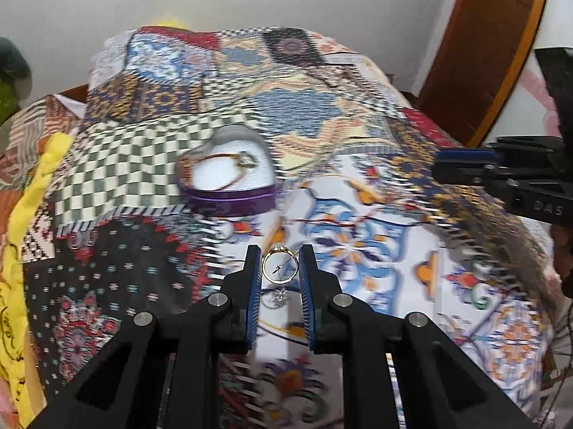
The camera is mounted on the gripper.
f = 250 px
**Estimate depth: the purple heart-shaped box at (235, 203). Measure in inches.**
8

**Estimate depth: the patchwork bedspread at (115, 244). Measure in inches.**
7

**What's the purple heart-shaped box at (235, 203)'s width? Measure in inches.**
4

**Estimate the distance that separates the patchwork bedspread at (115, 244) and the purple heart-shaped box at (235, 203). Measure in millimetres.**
119

